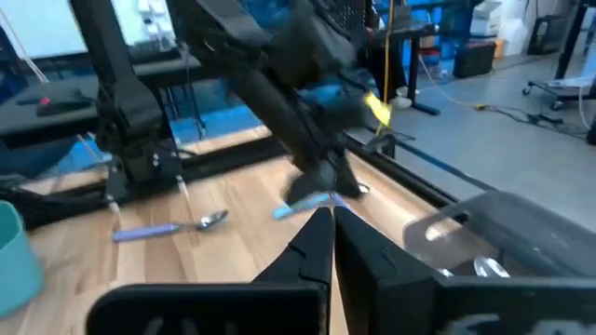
Question: Tell me how far into the scene pixel [80, 190] sits, measured from the camera. No need to be exact. Don't use digits.
Answer: Fifty-two centimetres

Question: Tell me how far into the scene pixel [502, 21] sits, measured from the camera. No need to be exact. Don't use digits.
Answer: Four hundred fifty-five centimetres

Question: Tell me how far into the scene pixel [548, 188] sits, measured from the camera. No need to be exact. Don't use digits.
Answer: One hundred eighty-two centimetres

